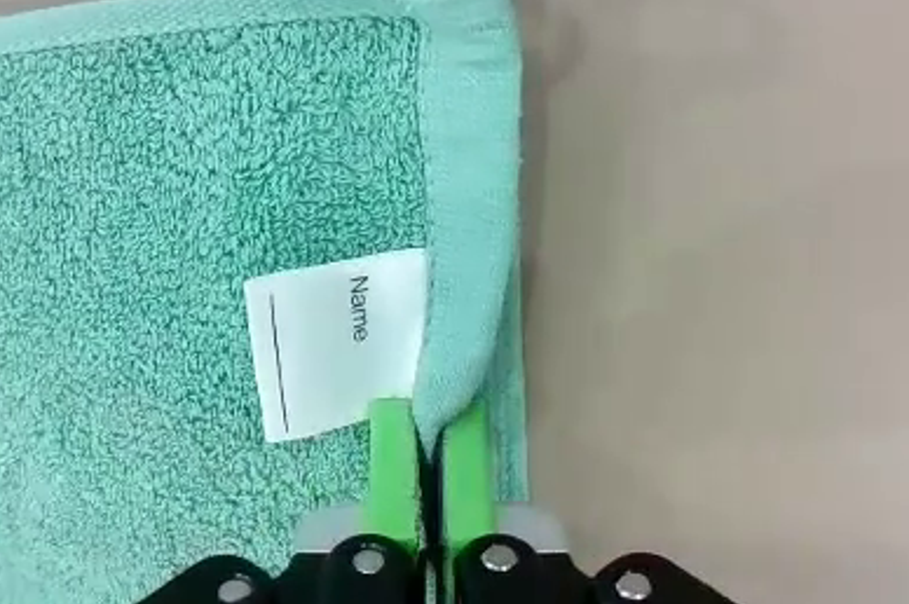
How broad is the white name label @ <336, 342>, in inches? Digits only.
1.1
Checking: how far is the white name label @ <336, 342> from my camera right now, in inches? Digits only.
5.5
